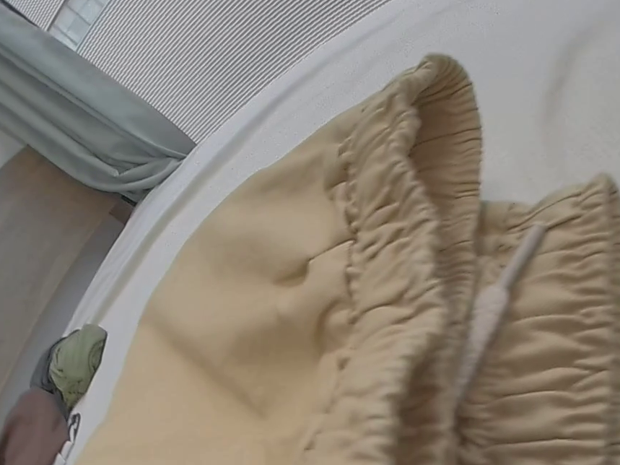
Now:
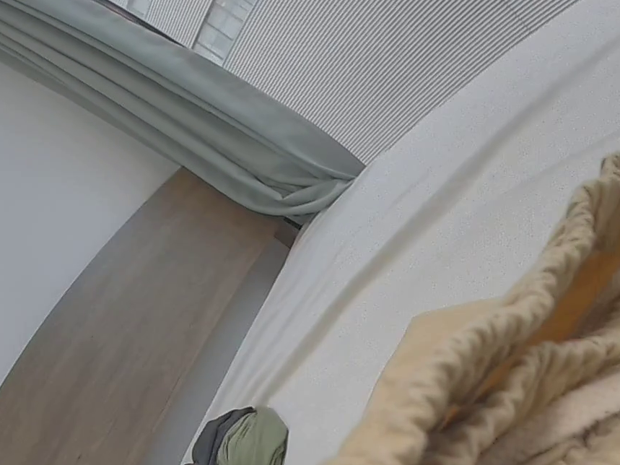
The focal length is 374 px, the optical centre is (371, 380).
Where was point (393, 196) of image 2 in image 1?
[208, 160]
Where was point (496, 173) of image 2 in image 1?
[267, 125]
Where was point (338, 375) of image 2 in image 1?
[144, 279]
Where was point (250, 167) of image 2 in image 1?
[91, 145]
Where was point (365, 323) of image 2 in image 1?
[167, 240]
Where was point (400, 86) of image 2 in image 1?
[232, 74]
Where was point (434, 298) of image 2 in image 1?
[209, 205]
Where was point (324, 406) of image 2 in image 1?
[133, 301]
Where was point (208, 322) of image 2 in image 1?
[47, 292]
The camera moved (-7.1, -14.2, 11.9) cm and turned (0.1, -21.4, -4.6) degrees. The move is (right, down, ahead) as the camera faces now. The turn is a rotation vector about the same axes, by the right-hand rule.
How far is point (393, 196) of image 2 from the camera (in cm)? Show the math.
Same point in image 1: (208, 160)
Lens distortion: too large to triangulate
Depth ~ 60.1 cm
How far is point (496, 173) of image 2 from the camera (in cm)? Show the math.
Same point in image 1: (267, 125)
Lens distortion: too large to triangulate
Depth ~ 34.4 cm
